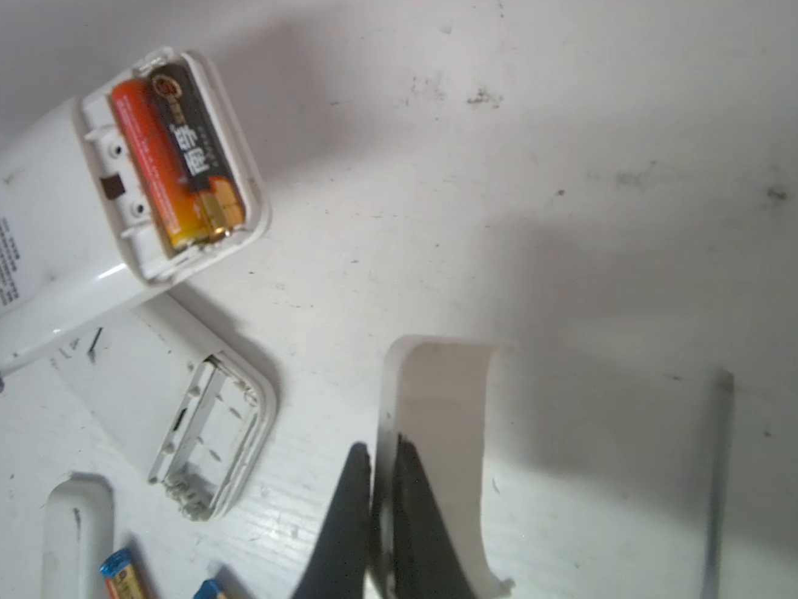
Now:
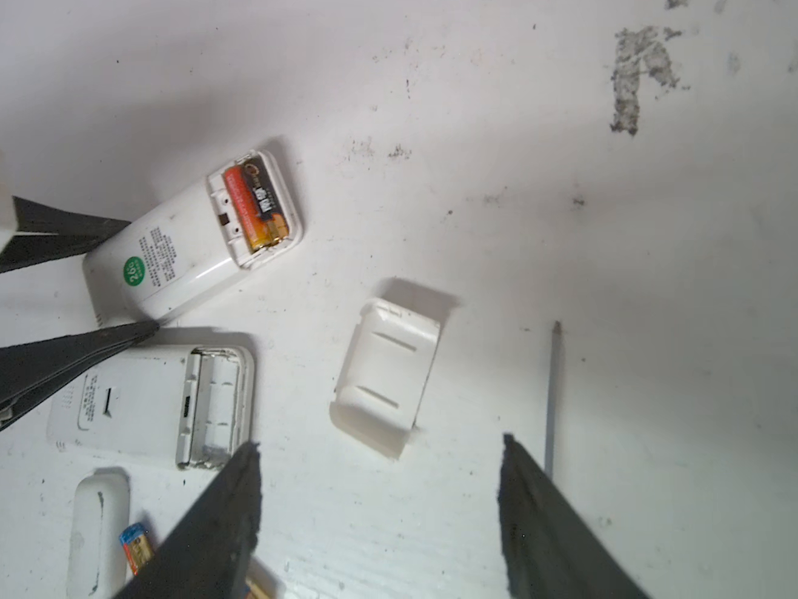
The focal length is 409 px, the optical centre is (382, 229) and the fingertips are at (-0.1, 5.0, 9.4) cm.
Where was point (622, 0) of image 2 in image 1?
out of view
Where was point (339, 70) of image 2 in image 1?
out of view
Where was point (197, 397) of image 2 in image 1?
[195, 412]
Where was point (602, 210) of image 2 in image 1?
out of view
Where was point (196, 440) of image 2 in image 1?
[180, 458]
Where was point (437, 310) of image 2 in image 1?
[533, 333]
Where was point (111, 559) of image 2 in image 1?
[90, 593]
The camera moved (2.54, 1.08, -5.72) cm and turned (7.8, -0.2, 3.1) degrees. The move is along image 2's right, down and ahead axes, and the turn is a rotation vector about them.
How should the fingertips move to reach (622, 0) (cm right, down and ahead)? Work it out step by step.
Match in image 1: out of view, so can't triangulate
Depth ≈ 17.8 cm
Right of the camera ≈ 10.5 cm
Down from the camera ≈ -9.3 cm
Offset = (right, down, depth) - fingertips = (10.5, -9.3, 17.8) - (-0.1, 5.0, 9.4) = (10.6, -14.3, 8.4) cm
Between the fingers? no
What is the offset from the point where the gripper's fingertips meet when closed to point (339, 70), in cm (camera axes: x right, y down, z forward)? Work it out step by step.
Match in image 1: out of view, so can't triangulate
Depth ≈ 23.0 cm
Right of the camera ≈ -2.4 cm
Down from the camera ≈ -8.4 cm
Offset = (right, down, depth) - fingertips = (-2.4, -8.4, 23.0) - (-0.1, 5.0, 9.4) = (-2.3, -13.4, 13.6) cm
Between the fingers? no
